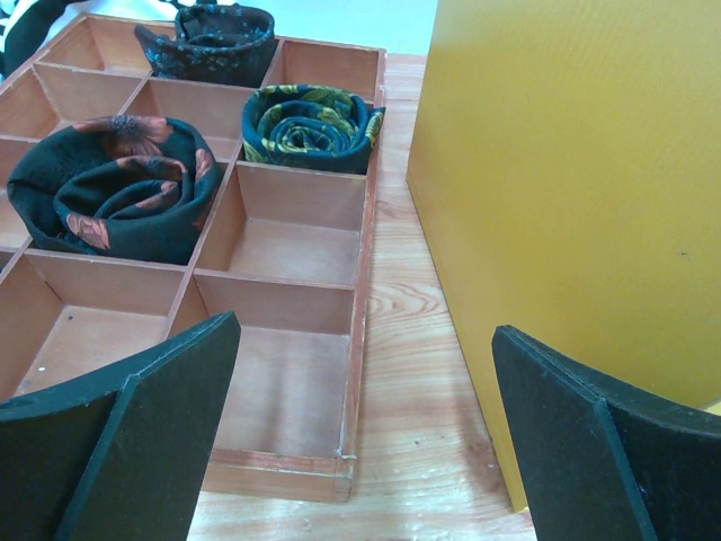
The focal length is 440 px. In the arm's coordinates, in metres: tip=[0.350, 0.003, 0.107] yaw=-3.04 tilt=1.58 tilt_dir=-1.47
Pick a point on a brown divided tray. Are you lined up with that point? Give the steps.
Brown divided tray: at (282, 258)
Spot straight below the gripper: (358, 392)
Offset right in the image ≈ -0.052 m
Offset up in the image ≈ 0.109 m
Image right, in the arm's axes = (cos(yaw), sin(yaw)) = (cos(-3.04), sin(-3.04)) = (-0.995, -0.101)
Image up, in the arm's axes = (-sin(yaw), cos(yaw)) = (0.101, -0.995)
Move = offset right * image right + offset up * image up = -0.052 * (-0.995, -0.101) + 0.109 * (0.101, -0.995) = (0.063, -0.103) m
New position = tip + move = (0.350, 0.003) + (0.063, -0.103) = (0.413, -0.100) m
Distance to move = sqrt(0.063^2 + (-0.103)^2) = 0.121 m
Lined up (within 0.02 m)? 0.121 >= 0.02, so no
